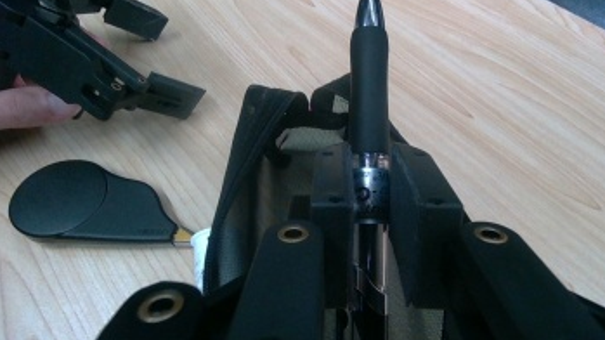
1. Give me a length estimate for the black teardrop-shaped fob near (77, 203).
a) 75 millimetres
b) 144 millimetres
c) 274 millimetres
a)
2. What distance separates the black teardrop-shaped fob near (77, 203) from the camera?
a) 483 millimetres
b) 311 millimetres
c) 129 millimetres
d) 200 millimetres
d)
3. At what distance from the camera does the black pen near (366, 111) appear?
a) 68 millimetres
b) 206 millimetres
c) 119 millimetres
c)
